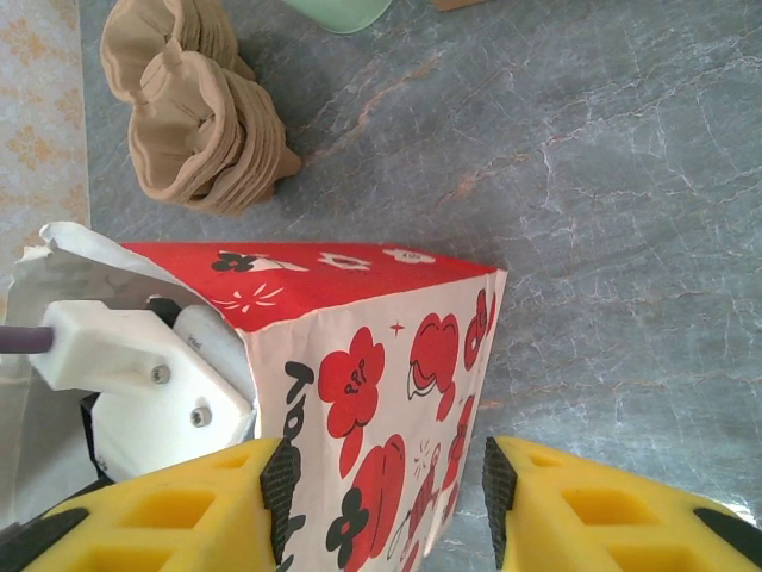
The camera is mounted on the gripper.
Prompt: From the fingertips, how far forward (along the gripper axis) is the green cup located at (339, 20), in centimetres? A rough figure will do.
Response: 37 cm.

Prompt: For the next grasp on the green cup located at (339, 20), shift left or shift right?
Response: Left.

